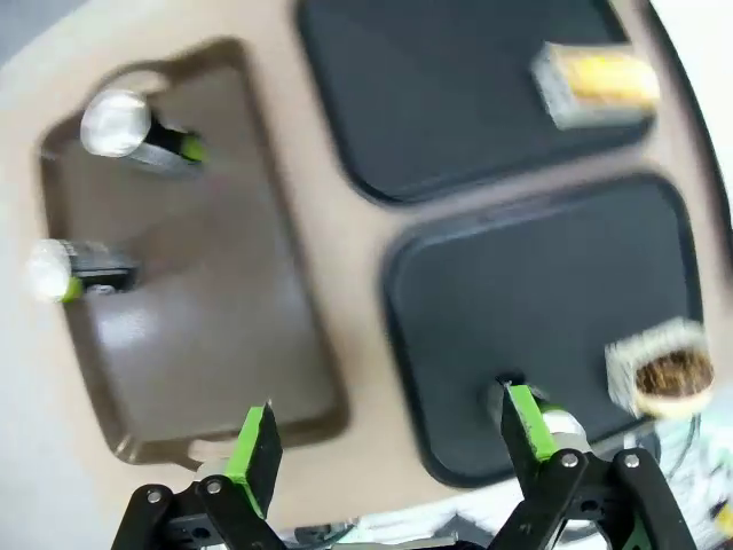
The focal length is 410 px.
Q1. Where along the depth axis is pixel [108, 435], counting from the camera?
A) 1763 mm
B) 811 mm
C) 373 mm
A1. C

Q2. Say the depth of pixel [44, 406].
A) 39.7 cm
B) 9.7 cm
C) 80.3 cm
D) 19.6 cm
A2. A

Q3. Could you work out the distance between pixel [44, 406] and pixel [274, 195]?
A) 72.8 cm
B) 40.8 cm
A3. B

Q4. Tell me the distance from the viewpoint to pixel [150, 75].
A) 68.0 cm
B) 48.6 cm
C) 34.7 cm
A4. C

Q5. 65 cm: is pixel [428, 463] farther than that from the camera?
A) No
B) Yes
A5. A

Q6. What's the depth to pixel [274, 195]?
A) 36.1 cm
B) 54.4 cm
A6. A

